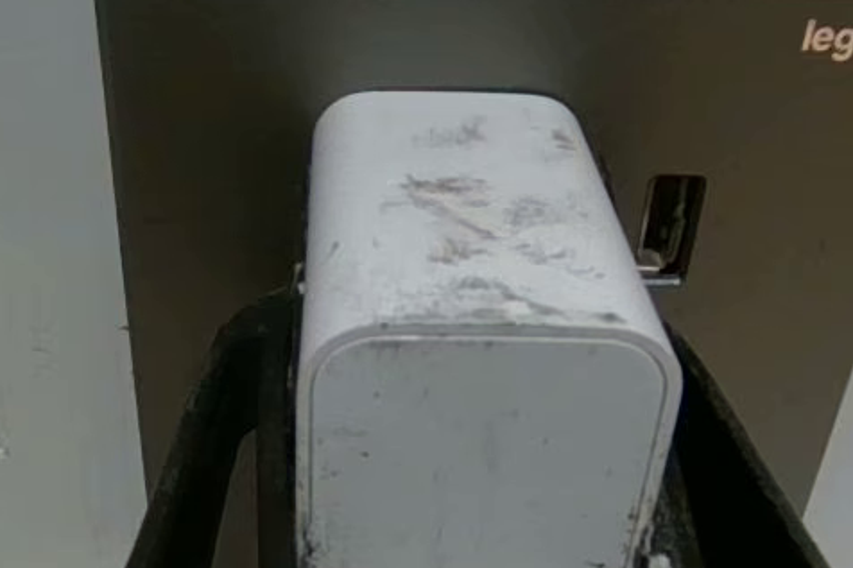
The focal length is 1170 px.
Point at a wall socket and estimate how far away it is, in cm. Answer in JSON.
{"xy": [757, 133], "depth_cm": 12.0}
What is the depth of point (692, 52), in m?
0.114
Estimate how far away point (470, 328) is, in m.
0.086
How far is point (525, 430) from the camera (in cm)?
9.0
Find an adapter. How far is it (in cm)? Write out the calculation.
Location: (484, 436)
Edge pixels: (296, 482), (660, 482)
Size in pixels = 660 − 296 = 364 px
Physical size ≈ 2.9 cm
Distance = focal length × physical size / size in pixels = 1170 × 2.9 / 364 = 9.3 cm
